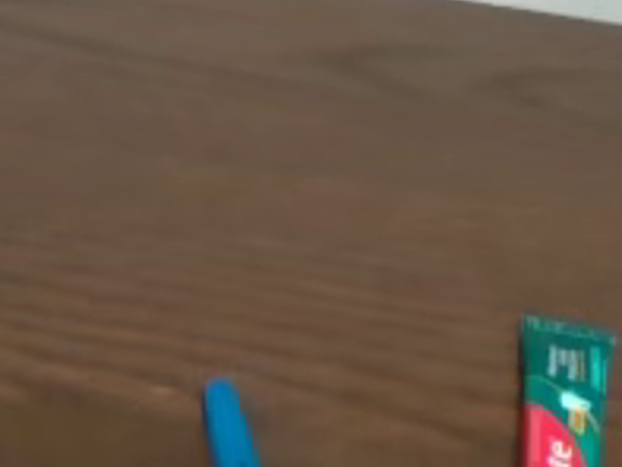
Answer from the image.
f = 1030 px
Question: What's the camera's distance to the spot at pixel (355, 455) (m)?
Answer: 0.320 metres, roughly.

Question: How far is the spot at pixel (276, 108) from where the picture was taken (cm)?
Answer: Maybe 48.2 centimetres.

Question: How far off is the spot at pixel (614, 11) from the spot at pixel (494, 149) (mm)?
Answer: Roughly 181 millimetres in a straight line.

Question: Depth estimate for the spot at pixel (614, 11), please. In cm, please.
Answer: Approximately 58.9 centimetres.

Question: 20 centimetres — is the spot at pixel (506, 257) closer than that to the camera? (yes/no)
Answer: No.

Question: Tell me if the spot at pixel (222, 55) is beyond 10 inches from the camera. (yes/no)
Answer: Yes.

